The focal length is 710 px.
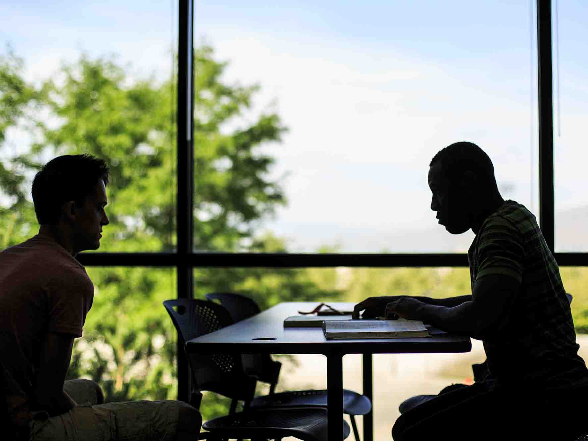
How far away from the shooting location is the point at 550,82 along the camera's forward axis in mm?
3810

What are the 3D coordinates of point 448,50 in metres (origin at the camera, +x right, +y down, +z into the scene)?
(0.86, -0.95, 3.93)

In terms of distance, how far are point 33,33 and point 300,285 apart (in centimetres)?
217

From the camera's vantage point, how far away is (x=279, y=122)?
13.2 feet

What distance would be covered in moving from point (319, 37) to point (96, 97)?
1354 millimetres

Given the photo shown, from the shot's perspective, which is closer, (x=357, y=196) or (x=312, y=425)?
(x=312, y=425)

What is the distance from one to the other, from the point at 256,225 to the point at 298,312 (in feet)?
3.47

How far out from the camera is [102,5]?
421 cm

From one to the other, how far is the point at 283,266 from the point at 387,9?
1.54 metres

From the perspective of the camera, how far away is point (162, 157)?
4135 mm

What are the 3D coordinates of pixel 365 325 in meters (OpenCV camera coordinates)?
(0.23, 0.34, 2.32)

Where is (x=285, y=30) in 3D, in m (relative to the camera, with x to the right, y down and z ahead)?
(-0.05, -1.08, 4.05)

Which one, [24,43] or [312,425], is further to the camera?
[24,43]

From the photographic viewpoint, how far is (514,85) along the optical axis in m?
3.88

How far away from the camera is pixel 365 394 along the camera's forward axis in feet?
10.4

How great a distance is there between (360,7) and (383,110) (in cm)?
59

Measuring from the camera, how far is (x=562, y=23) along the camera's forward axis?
382 centimetres

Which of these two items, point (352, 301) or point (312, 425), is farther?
point (352, 301)

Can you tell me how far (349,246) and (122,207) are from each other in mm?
1344

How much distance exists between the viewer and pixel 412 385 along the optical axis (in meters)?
3.86

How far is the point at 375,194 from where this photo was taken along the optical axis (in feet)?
13.0
